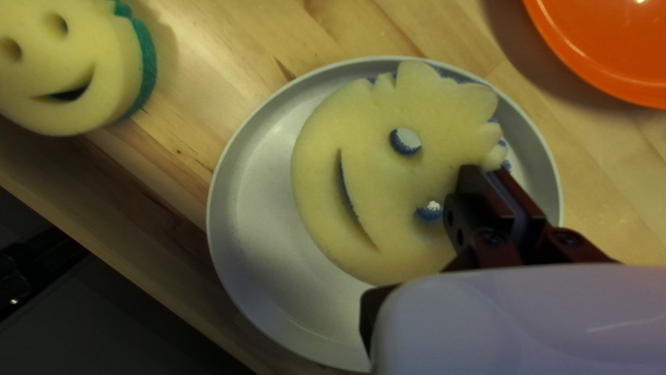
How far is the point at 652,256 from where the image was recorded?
0.286m

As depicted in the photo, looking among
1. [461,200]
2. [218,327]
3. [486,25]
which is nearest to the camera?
[461,200]

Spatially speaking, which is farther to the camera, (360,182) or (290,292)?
(290,292)

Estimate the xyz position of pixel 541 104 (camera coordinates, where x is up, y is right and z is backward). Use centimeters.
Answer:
(5.7, 14.1, -25.0)

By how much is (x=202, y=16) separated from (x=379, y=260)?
0.629 feet

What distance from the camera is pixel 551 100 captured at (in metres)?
0.249

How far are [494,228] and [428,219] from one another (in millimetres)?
48

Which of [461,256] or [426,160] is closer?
[461,256]

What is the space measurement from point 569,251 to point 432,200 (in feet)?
0.198

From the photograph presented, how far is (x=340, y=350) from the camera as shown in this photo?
322 mm

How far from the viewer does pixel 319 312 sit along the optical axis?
0.315 metres

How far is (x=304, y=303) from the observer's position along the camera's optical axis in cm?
31.2

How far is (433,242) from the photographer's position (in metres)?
0.166

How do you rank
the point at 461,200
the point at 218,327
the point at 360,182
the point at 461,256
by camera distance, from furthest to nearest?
1. the point at 218,327
2. the point at 360,182
3. the point at 461,200
4. the point at 461,256

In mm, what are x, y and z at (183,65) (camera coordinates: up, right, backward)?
(84, -100, -252)

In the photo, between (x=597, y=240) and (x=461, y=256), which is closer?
(x=461, y=256)

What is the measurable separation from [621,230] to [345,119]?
250 millimetres

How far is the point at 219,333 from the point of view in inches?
13.05

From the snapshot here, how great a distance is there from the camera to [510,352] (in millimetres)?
64

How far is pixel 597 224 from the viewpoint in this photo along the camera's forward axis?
279 mm

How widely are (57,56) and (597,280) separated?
10.76 inches

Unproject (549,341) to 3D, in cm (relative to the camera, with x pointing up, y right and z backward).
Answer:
(-2.7, 3.8, -6.5)

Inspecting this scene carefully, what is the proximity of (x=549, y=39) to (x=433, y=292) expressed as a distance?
0.216m
